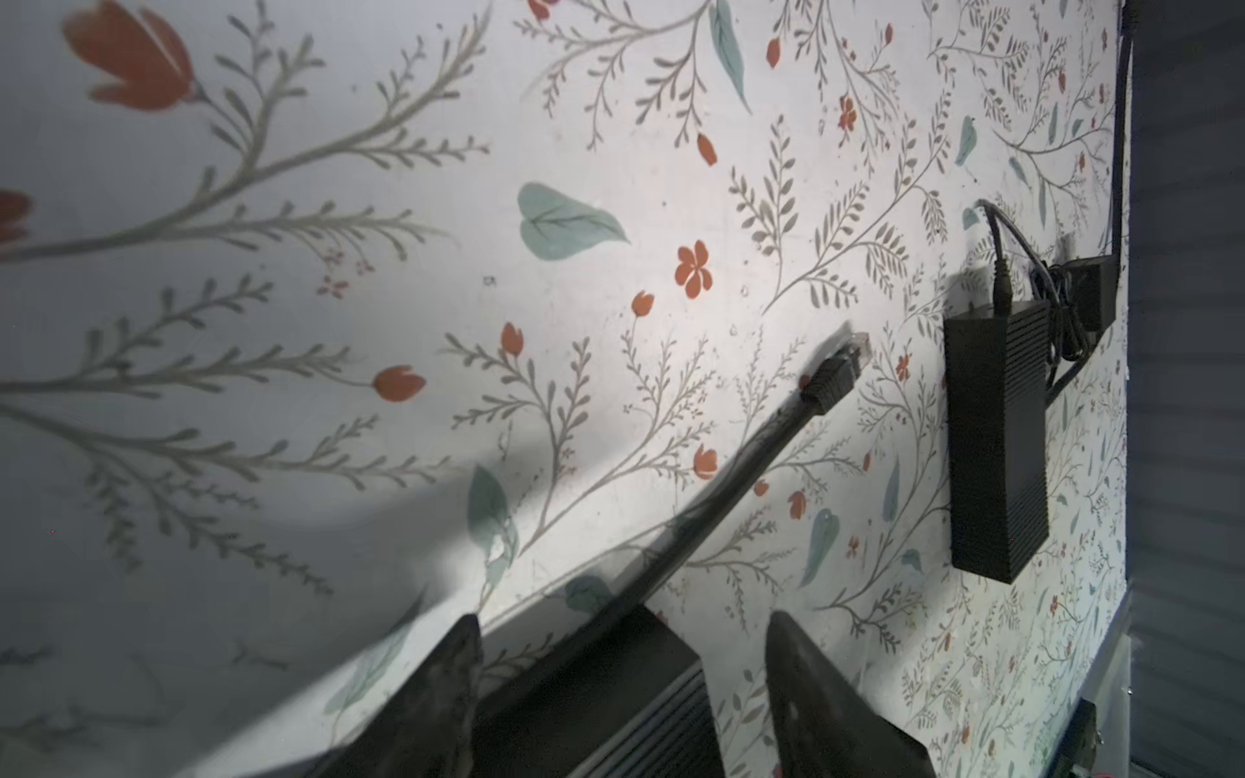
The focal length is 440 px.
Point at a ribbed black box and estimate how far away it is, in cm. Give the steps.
Position in the image: (996, 347)
Edge pixels: (996, 316), (996, 579)
Apparent size = 579 - 316 = 263 px
True size ≈ 13.8 cm
Distance from the camera = focal length × true size / apparent size = 440 × 13.8 / 263 = 23.1 cm
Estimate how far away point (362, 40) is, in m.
0.091
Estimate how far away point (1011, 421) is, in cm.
23.1
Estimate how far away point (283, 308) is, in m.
0.086
